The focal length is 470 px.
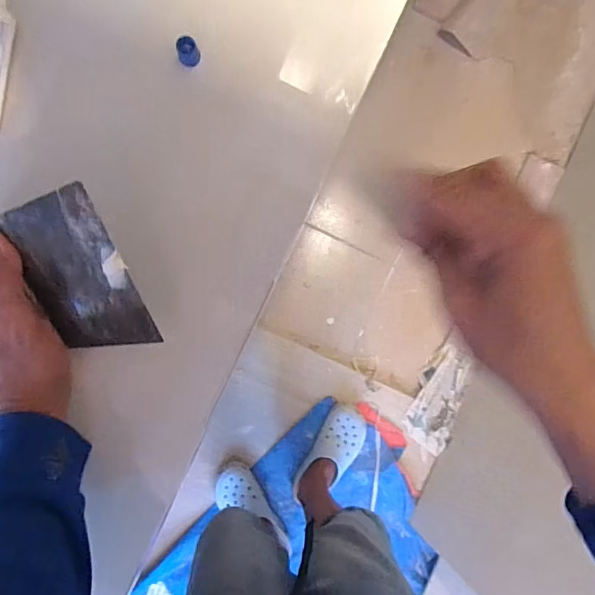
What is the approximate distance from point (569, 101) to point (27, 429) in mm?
1513

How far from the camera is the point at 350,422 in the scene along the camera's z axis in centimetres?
121.8

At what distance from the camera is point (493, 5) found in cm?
129.4

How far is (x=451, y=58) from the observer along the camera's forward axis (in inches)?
51.44

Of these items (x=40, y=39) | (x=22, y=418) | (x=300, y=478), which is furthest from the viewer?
(x=300, y=478)

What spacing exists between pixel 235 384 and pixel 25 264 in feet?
3.291

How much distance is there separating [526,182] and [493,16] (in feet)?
1.515

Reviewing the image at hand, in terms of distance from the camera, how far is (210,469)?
4.070 ft

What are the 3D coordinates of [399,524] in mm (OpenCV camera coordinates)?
(269, 598, 1251)

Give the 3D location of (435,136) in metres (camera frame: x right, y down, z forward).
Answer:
(0.415, -0.484, 1.422)

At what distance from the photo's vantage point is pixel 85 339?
0.348m

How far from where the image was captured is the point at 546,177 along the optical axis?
1293 millimetres

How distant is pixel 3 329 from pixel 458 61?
135.6 cm

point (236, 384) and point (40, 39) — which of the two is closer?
point (40, 39)

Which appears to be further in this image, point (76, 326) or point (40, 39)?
point (40, 39)

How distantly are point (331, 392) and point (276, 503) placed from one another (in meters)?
0.321

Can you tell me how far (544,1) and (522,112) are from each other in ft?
0.968

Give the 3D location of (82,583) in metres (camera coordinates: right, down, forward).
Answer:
(-0.146, 0.195, 0.323)

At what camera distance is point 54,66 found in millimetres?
381

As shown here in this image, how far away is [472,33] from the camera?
129.3 cm

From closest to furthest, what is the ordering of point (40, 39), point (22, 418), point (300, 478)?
1. point (22, 418)
2. point (40, 39)
3. point (300, 478)

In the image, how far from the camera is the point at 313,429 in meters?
1.248

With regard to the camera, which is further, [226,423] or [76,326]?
[226,423]
